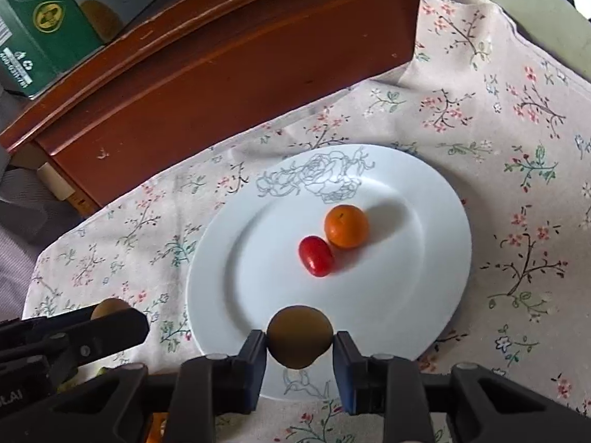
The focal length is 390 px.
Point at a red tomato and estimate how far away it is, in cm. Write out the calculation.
Location: (316, 255)
Edges: (307, 236), (326, 275)
Size in pixels = √((326 - 307)² + (275 - 236)²) = 43 px
Real size ≈ 2.9 cm
Depth = focal length × real size / size in pixels = 390 × 2.9 / 43 = 26.3 cm
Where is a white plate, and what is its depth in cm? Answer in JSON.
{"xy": [433, 222], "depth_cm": 24.0}
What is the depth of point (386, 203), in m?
0.270
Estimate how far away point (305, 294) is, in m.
0.255
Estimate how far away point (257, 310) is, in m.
0.262
